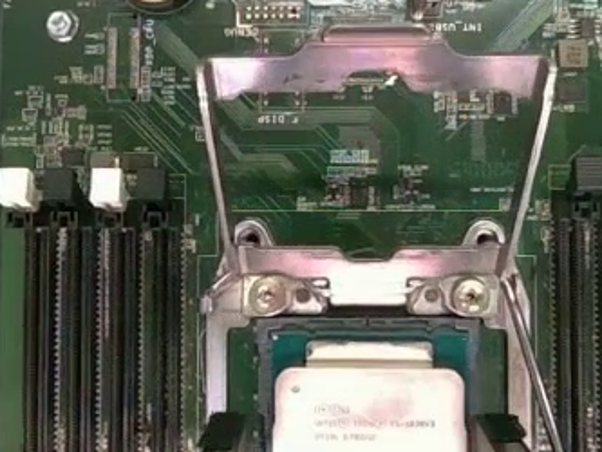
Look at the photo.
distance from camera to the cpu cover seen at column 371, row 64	16.9 cm.
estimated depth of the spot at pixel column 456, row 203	17.0 cm.
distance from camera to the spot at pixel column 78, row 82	17.4 cm.
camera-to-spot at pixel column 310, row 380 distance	16.4 cm.
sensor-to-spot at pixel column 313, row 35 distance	16.9 cm.
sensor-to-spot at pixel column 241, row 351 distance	17.2 cm.
